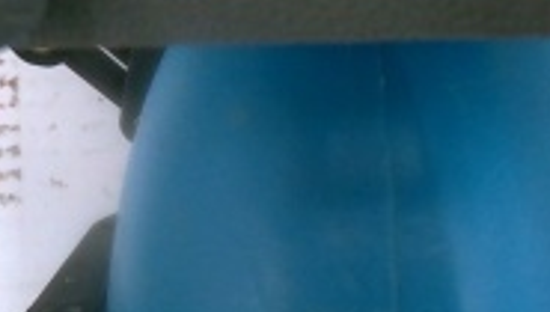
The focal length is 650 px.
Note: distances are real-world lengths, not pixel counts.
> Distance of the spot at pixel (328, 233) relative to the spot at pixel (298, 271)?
0.5 centimetres
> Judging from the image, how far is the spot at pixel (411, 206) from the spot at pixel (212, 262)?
2.2 centimetres
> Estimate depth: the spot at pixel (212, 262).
6.9 centimetres
